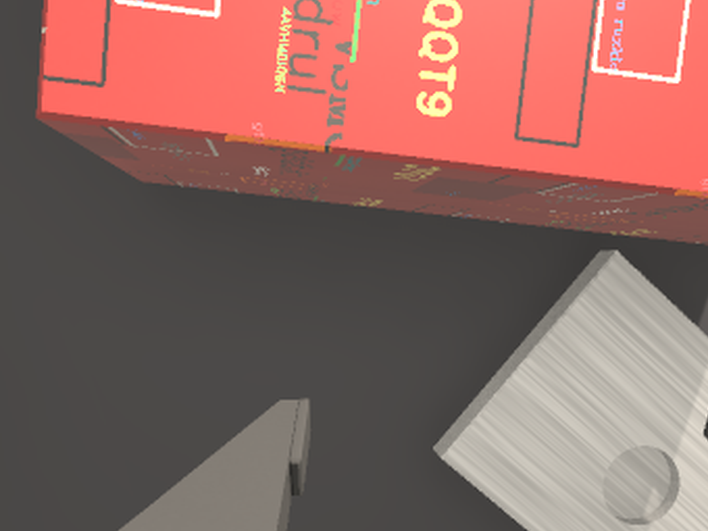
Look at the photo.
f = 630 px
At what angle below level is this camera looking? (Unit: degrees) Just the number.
83
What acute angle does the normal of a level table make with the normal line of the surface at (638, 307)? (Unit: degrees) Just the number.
0
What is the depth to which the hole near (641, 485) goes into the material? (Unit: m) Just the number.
0.004
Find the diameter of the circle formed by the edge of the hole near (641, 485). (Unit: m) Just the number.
0.019
